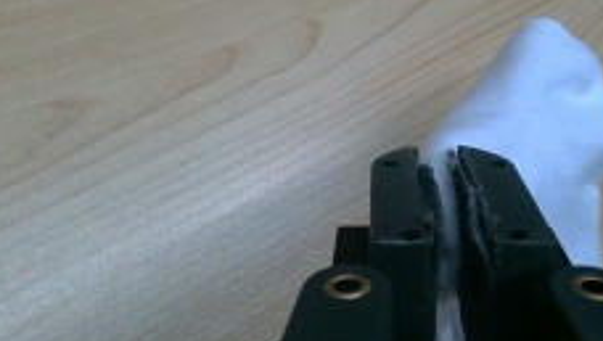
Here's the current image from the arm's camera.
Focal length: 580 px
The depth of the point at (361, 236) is 0.09 m.
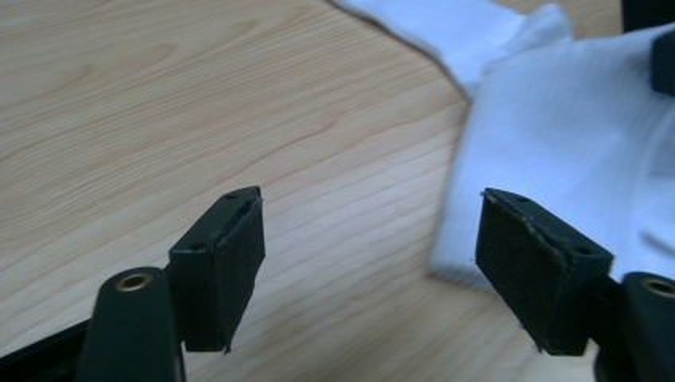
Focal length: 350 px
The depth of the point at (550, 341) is 0.07 m.
